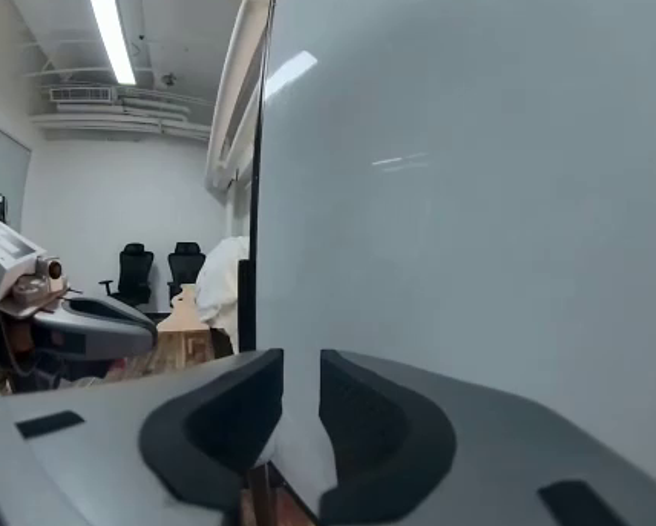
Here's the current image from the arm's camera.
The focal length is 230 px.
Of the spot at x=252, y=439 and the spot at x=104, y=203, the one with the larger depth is the spot at x=104, y=203.
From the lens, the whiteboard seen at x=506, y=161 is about 9 cm away.
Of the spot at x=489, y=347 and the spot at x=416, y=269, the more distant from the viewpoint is the spot at x=416, y=269.
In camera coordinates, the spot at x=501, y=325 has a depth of 9 cm.
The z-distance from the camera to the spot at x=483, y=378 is 10 cm.
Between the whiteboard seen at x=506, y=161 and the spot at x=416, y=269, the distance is 7 cm.
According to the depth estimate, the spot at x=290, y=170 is 23 cm from the camera.
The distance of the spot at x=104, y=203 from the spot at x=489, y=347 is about 375 cm.
